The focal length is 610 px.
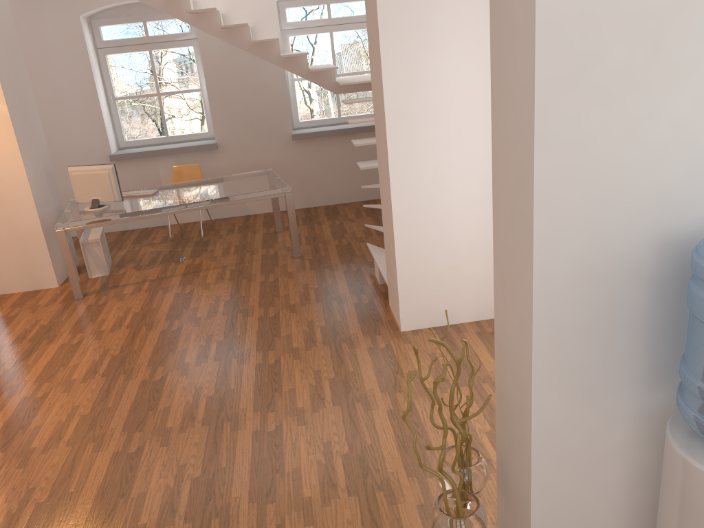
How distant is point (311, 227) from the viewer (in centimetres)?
732

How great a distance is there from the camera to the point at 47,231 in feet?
20.1

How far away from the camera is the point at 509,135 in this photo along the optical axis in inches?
72.4

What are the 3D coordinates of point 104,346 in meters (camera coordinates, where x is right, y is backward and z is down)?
(-1.96, -4.83, 0.65)

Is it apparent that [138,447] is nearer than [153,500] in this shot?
No

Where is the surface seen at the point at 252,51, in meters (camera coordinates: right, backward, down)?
(-1.12, -6.85, -2.38)

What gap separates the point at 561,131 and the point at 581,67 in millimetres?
172

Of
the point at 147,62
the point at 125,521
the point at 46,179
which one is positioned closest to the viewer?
the point at 125,521

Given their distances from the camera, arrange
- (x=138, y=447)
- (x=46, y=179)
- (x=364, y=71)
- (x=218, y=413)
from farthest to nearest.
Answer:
(x=364, y=71)
(x=46, y=179)
(x=218, y=413)
(x=138, y=447)

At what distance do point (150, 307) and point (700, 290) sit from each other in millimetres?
4746

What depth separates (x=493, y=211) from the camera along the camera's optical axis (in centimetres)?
208

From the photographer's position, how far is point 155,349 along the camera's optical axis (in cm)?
469

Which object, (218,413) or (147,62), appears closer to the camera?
(218,413)

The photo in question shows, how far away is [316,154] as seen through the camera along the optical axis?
26.2 feet

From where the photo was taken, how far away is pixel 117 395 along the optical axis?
161 inches

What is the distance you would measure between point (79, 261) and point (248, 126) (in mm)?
2618

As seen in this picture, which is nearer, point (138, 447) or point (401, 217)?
point (138, 447)

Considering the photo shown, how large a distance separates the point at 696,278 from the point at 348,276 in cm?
420

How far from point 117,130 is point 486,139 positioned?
5.53 m

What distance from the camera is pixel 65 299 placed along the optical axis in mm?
5872

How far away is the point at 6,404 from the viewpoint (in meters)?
4.13

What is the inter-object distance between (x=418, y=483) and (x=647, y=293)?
1.64m

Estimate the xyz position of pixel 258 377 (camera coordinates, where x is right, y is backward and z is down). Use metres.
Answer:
(-0.63, -4.14, 0.77)
